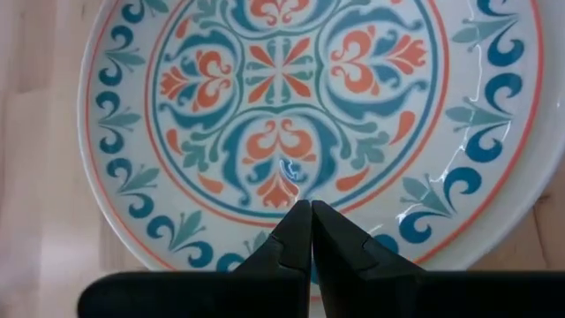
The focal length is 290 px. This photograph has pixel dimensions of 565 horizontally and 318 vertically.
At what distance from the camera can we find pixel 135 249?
0.127 metres

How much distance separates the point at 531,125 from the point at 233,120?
0.116 metres

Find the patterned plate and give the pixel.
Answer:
(300, 115)

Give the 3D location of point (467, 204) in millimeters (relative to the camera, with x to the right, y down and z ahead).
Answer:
(63, 15, 99)

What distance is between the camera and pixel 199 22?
0.498ft

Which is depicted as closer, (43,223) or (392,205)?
(392,205)

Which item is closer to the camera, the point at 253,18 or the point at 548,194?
the point at 548,194

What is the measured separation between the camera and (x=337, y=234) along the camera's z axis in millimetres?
75

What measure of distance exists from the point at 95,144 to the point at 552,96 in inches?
7.52

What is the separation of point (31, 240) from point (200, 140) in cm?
13.9

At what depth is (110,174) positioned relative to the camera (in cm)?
13.9

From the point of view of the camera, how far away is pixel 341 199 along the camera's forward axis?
116 millimetres

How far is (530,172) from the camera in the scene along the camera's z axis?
93 millimetres

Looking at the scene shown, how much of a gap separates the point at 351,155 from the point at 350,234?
5.0cm

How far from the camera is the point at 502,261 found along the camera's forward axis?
0.381 feet

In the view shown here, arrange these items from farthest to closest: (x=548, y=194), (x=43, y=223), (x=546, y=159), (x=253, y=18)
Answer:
(x=43, y=223)
(x=253, y=18)
(x=548, y=194)
(x=546, y=159)

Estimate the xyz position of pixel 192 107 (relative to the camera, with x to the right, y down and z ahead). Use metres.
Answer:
(-0.047, -0.027, 0.144)

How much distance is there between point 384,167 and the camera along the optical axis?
0.114 meters
